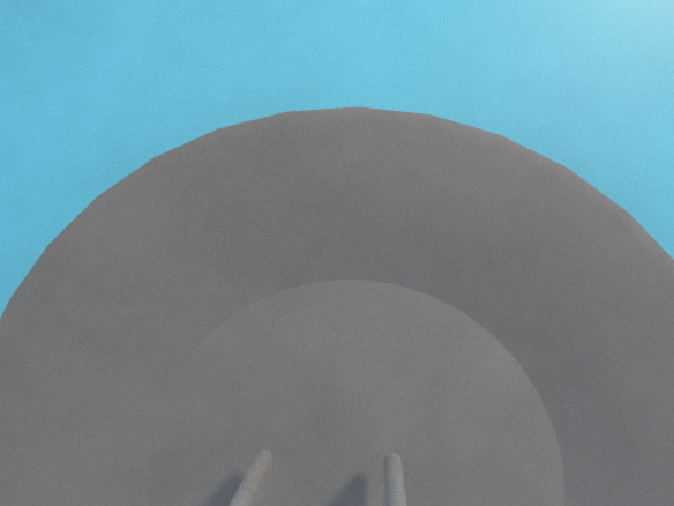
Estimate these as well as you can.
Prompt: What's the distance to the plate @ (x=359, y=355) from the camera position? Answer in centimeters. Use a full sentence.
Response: Relative to the camera, the plate @ (x=359, y=355) sits at a depth of 15.5 cm.

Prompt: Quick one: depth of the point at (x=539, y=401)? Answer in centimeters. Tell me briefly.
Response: The point at (x=539, y=401) is at a depth of 15.0 cm.

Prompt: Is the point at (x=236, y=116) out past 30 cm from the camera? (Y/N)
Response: N.

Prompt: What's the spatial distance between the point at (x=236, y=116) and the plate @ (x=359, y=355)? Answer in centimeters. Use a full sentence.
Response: In the real scene, the point at (x=236, y=116) and the plate @ (x=359, y=355) are separated by 7.0 cm, point to point.

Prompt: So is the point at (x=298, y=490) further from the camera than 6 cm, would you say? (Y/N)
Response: Y.

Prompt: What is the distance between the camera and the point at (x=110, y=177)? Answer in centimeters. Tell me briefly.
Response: The point at (x=110, y=177) sits 16.4 cm from the camera.

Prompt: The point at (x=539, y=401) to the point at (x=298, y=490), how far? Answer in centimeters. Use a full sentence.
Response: The distance separating the point at (x=539, y=401) and the point at (x=298, y=490) is roughly 6.6 cm.

